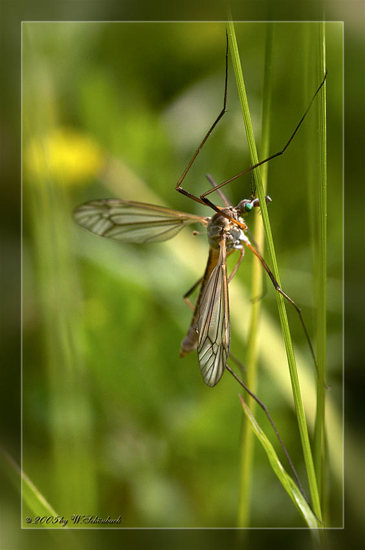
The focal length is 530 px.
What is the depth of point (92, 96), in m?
0.110
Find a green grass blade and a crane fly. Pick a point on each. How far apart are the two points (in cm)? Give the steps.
Green grass blade: at (274, 270), depth ≈ 6.0 cm
Crane fly: at (219, 239), depth ≈ 7.6 cm
Difference in the image plane ≈ 0.7 cm
Depth difference = 7.6 − 6.0 = 1.6 cm
Total distance = √(difference in the image plane² + depth difference²) = √(0.7² + 1.6²) = 1.7 cm
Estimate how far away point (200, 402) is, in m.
0.101
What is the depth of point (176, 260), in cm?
10.4
